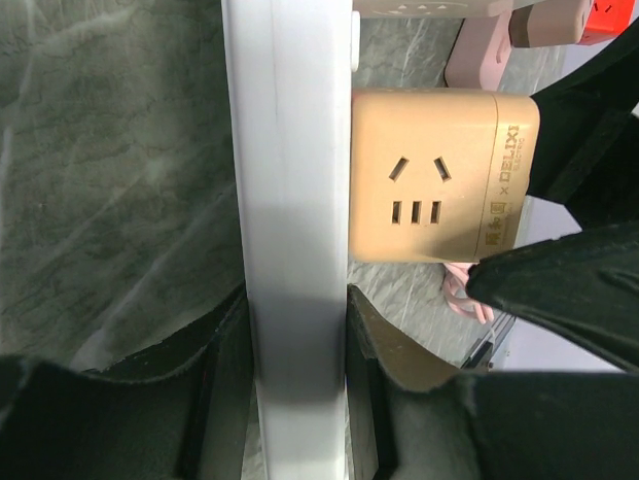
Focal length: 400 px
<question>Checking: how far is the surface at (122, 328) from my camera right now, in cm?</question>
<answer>The camera is 14.1cm from the surface at (122, 328).</answer>
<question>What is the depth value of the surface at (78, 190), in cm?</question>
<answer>Depth: 11.9cm.</answer>
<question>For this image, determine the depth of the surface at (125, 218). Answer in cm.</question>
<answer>Maybe 13.3cm.</answer>
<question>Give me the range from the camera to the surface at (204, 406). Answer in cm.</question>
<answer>7.4cm, roughly.</answer>
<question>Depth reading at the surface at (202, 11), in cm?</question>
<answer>The surface at (202, 11) sits about 13.7cm away.</answer>
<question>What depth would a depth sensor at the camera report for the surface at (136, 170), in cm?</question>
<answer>Roughly 13.2cm from the viewpoint.</answer>
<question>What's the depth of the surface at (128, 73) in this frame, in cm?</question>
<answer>Its depth is about 12.3cm.</answer>
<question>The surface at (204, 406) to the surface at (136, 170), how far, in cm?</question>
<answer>I'd say 8.8cm.</answer>
